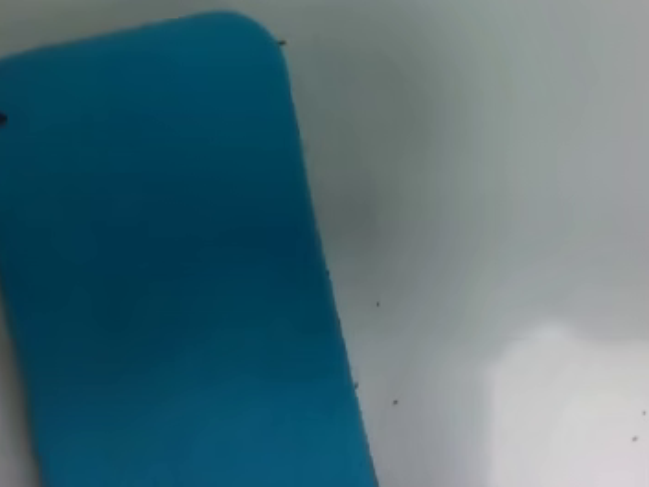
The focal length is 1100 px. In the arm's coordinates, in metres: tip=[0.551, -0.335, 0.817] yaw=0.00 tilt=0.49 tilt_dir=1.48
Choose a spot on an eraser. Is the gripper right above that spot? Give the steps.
Eraser: at (166, 274)
Where the gripper would land: (267, 310)
Offset right in the picture: about -0.016 m
Offset up in the picture: about 0.006 m
Picture right, in the arm's axes = (cos(yaw), sin(yaw)) = (cos(0.00), sin(0.00)) = (1.000, 0.000)
Picture up, in the arm's axes = (-sin(yaw), cos(yaw)) = (0.000, 1.000)
Move = offset right * picture right + offset up * picture up = -0.016 * (1.000, 0.000) + 0.006 * (0.000, 1.000) = (-0.016, 0.006) m
Goal = tip + move = (0.551, -0.335) + (-0.016, 0.006) = (0.535, -0.329) m
Distance to move = sqrt((-0.016)^2 + 0.006^2) = 0.017 m
Lined up (within 0.02 m)? 0.017 < 0.02, so yes
